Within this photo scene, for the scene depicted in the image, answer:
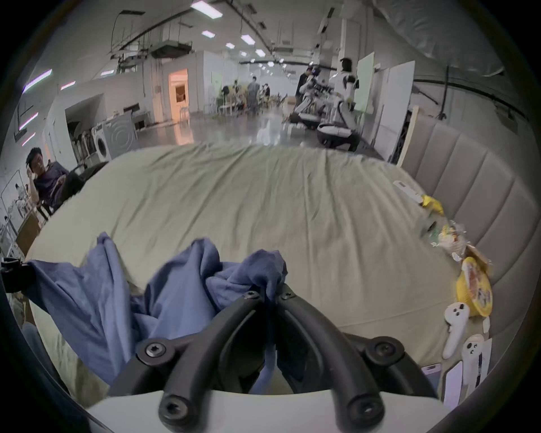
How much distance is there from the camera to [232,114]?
439.7 centimetres

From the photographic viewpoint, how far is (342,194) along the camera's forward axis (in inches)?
17.18

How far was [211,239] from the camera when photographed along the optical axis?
300 mm

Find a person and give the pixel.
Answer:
(47,181)

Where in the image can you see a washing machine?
[101, 148]

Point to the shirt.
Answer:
(96, 293)

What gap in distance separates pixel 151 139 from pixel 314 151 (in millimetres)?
4736

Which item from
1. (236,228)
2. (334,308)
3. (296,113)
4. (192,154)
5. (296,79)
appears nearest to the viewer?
(334,308)

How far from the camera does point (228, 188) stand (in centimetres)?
43.3

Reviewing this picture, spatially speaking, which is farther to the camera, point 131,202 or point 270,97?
point 270,97

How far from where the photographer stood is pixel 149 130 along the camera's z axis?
165.79 inches

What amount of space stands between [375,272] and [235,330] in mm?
294

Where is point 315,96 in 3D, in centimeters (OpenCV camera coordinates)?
(94.1, -254.7, 269.3)

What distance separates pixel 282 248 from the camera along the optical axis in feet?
0.962

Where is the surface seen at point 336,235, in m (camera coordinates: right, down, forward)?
(0.139, 0.040, 0.320)

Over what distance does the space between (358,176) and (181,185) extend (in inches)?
24.45

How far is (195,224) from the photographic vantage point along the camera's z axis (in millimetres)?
327

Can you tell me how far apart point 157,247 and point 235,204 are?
0.676 feet

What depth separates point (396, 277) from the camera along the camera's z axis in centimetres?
23.9

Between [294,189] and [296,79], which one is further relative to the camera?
[296,79]
